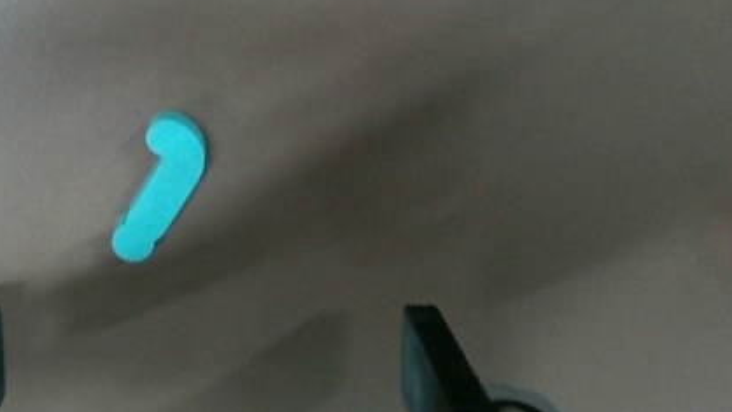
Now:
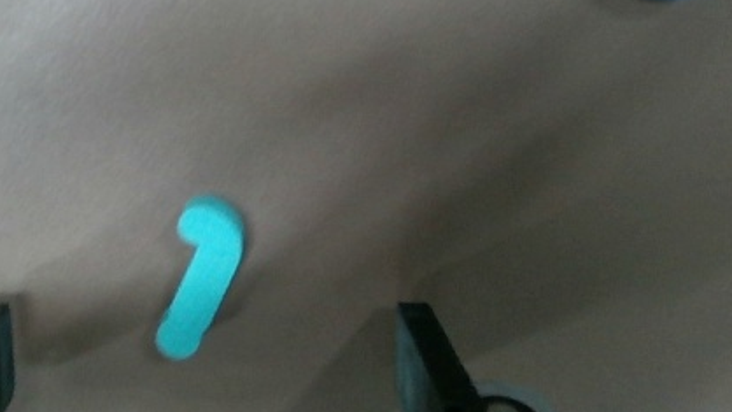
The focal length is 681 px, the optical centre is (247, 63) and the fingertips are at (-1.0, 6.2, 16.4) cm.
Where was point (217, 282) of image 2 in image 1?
[179, 191]
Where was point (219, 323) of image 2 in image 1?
[179, 231]
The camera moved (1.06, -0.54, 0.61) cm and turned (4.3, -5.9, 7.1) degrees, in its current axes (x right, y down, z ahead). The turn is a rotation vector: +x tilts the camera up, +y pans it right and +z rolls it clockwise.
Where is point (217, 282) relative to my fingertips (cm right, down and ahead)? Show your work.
In image 1: (179, 191)
Lens distortion: small
Without the rotation = (179, 191) rotated by (-4.3, 5.9, -7.1) degrees = (268, 247)
Disparity in x = 268 − 217 = 51 px
Pixels from centre = 268 − 247 = 21 px
Depth = (focal length × move right − pixels from centre × move ahead) / disparity = (681 × 1.06 − 21 × 0.61) / 51 = (721.86 − 12.81) / 51 = 709.05 / 51 = 13.9 cm
Right of the camera = (x − centre x) × depth / focal length = (217 − 247) × 13.9 / 681 = -0.6 cm
Down from the camera = (y − centre y) × depth / focal length = (282 − 63) × 13.9 / 681 = 4.5 cm
Offset = (right, down, depth) − fingertips = (-0.6, 4.5, 13.9) − (-1.0, 6.2, 16.4) = (0.4, -1.7, -2.5) cm
Is that point where the fingertips would close? no
